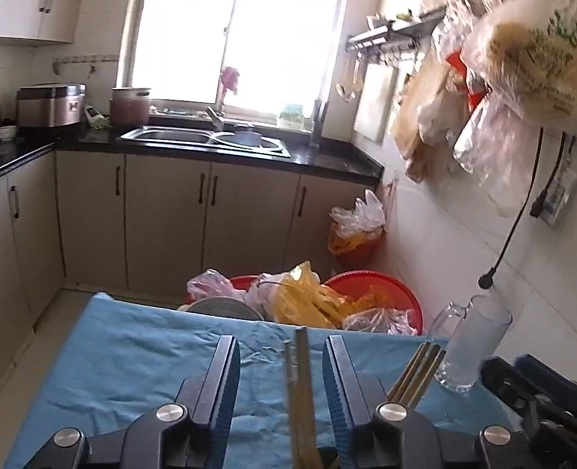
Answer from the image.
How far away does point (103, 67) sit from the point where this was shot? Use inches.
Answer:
Roughly 63.1 in.
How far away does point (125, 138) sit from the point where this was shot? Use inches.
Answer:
Roughly 55.1 in.
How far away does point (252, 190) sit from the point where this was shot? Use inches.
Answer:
Roughly 56.7 in.
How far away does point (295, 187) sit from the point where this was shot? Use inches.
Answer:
Roughly 57.1 in.
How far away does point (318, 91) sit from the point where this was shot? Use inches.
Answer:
Roughly 72.3 in.
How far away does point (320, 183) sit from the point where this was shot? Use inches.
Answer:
Roughly 57.1 in.
